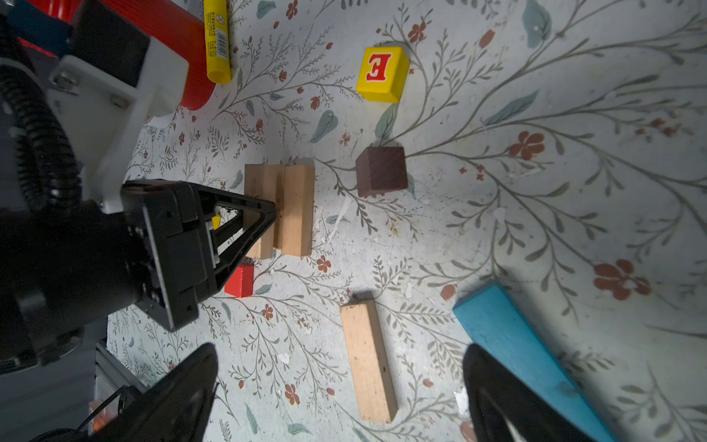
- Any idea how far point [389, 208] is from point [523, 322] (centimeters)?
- 10.1cm
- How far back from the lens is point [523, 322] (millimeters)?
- Depth: 129mm.
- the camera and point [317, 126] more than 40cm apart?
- nope
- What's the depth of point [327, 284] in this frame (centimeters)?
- Point [327, 284] sits about 21.7cm away.
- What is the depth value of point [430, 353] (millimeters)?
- Estimated at 168mm.
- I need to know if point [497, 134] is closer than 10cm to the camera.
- nope
